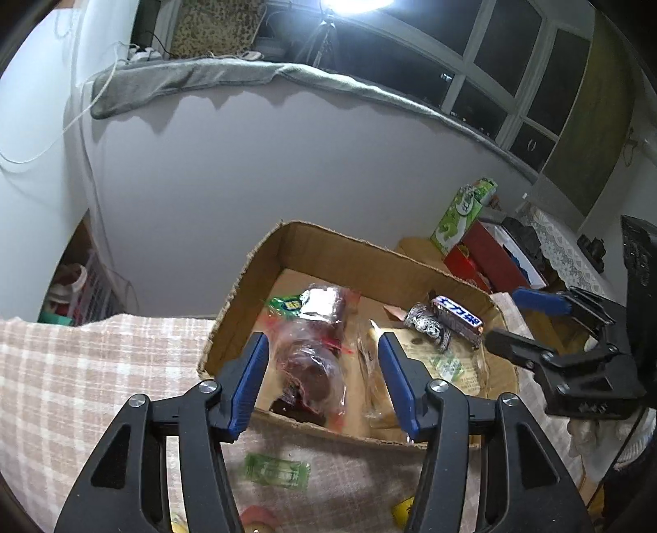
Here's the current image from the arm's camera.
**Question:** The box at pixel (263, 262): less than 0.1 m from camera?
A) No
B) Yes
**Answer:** A

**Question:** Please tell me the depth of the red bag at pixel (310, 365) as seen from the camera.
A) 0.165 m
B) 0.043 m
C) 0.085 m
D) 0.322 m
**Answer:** A

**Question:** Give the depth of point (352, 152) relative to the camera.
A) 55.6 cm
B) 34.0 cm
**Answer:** A

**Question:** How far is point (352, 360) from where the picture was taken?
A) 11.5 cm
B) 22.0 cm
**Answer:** B

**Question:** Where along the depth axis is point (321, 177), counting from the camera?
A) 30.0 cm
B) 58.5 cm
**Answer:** B

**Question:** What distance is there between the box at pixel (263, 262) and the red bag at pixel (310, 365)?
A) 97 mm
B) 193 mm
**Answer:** A

